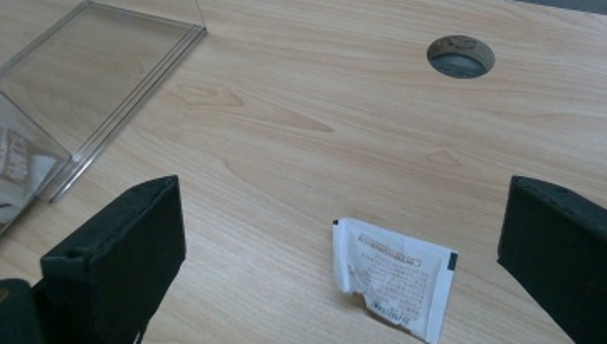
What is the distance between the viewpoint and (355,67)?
0.918ft

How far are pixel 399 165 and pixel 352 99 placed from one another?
0.064m

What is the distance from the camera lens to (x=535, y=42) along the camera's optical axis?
0.275m

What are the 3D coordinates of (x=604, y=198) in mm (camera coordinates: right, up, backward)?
(171, -15, -203)

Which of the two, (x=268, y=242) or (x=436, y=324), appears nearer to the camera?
(x=436, y=324)

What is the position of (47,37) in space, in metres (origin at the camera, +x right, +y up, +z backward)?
(-0.238, 0.126, -0.342)

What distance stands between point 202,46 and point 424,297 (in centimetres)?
26.2

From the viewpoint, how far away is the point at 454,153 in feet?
0.751

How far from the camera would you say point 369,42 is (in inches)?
11.58

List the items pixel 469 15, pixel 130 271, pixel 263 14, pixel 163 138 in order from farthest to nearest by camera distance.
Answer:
1. pixel 263 14
2. pixel 469 15
3. pixel 163 138
4. pixel 130 271

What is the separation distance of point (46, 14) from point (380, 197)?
0.375 meters

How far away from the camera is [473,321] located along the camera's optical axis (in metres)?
0.177

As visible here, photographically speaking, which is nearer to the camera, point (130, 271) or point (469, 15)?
point (130, 271)

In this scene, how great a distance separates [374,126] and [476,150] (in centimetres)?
6.7

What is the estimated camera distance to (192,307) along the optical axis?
195 mm

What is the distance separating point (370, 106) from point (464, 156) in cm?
7.2

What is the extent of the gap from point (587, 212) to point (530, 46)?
0.256 metres

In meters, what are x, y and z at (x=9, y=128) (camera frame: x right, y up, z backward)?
(-0.187, 0.028, -0.234)

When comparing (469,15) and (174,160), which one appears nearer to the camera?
(174,160)

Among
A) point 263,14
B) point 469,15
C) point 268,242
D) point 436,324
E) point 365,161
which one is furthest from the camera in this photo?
point 263,14

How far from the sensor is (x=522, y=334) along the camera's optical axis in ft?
0.562

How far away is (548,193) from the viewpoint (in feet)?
0.258

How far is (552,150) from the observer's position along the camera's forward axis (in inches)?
8.77
